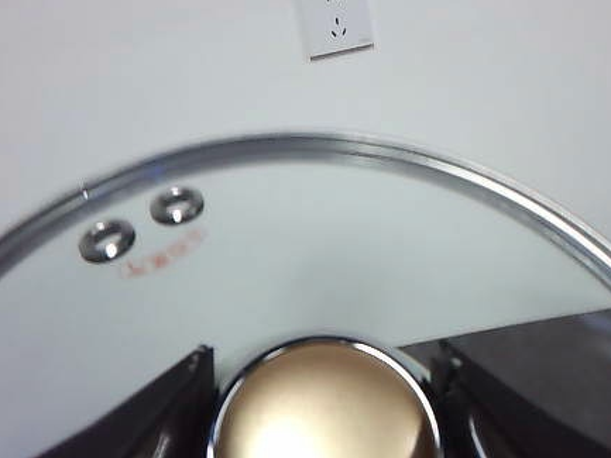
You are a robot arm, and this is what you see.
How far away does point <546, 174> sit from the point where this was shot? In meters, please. Around 0.862 meters.
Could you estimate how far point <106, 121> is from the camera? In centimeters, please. Around 78.9 centimeters.
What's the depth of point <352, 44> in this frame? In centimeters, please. Around 78.7 centimeters.
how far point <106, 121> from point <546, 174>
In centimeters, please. Around 57.6 centimeters.
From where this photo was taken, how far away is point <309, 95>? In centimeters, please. Around 80.1 centimeters.
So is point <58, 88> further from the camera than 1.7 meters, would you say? No.
